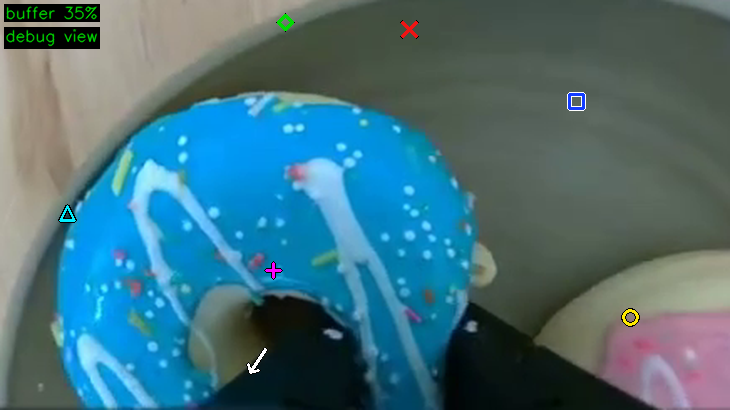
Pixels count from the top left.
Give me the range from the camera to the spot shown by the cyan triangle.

11.7 cm

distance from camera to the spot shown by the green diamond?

10.5 cm

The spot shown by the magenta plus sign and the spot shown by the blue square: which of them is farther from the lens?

The spot shown by the blue square

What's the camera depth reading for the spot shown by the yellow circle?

10.1 cm

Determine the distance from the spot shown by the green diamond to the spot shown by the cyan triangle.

6.5 cm

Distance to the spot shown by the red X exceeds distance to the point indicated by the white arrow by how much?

3.9 cm

